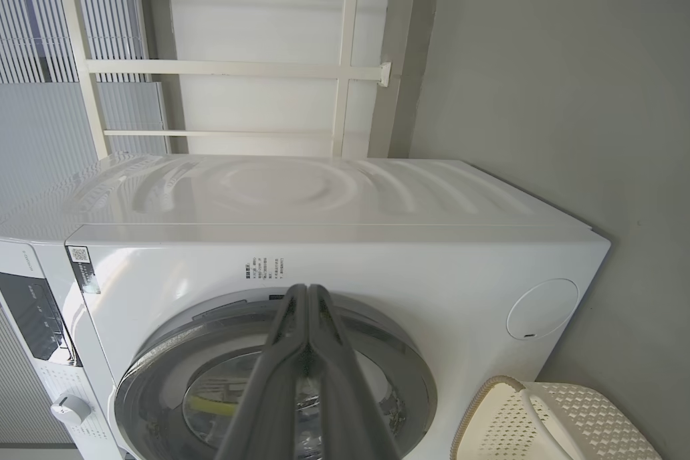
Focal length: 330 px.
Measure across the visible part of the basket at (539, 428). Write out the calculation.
Real size ≈ 21.6 cm
Edge pixels: (458, 428), (636, 428)
Size in pixels = 636 - 458 = 178 px
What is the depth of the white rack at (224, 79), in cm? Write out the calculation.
Real size ≈ 90.9 cm
Edge pixels: (79, 79), (388, 79)
Size in pixels = 388 - 79 = 309 px
Depth = focal length * real size / size in pixels = 330 * 90.9 / 309 = 97.1 cm
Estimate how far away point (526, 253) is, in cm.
37.5
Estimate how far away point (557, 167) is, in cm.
47.9
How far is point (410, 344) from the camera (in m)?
0.39
